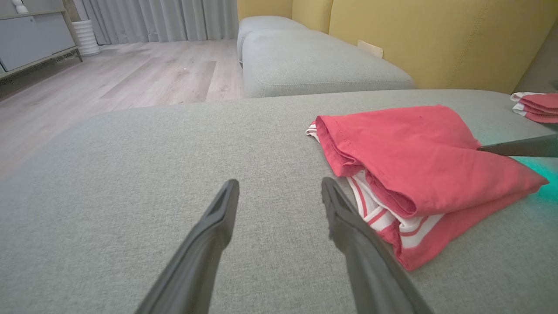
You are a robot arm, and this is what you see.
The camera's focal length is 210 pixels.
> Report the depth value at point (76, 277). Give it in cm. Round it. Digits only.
16
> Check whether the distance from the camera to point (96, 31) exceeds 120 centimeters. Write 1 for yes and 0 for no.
1
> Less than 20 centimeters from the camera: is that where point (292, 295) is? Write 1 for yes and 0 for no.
1
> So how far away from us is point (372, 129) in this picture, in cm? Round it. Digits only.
25
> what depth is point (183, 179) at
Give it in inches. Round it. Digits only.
9
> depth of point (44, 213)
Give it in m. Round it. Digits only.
0.20
